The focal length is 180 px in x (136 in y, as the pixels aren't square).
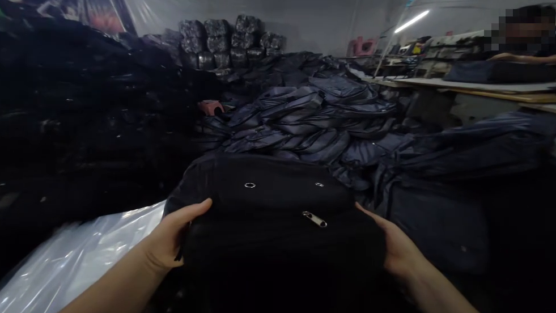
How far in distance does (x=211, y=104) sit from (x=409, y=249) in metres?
2.528

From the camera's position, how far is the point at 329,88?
1336 millimetres

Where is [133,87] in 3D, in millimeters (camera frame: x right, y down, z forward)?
(-1052, -664, 1140)

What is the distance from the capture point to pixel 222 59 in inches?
141.99

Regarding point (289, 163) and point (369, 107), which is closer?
point (289, 163)

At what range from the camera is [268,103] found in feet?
4.626

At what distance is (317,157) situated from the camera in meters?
1.204

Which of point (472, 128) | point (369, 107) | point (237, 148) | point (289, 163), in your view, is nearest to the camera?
point (289, 163)

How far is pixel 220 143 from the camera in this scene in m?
1.619

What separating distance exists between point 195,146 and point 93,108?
73.3 centimetres

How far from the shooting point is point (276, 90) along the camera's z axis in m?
1.524

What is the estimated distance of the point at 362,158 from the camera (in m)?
1.219

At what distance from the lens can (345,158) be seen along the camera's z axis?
1.234 m

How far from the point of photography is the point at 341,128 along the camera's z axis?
4.323 ft

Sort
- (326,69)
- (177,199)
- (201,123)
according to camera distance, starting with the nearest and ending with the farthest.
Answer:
1. (177,199)
2. (201,123)
3. (326,69)

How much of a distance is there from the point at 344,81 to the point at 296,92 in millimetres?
494

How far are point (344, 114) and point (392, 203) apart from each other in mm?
734

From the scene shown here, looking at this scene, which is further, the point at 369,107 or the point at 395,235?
the point at 369,107

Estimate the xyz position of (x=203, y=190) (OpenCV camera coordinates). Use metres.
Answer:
(-0.104, 0.063, 0.246)

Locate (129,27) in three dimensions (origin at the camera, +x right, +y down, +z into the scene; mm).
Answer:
(-3215, -3699, 3201)

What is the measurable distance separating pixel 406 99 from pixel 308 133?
5.912 ft

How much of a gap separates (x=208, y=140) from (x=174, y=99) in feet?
1.706
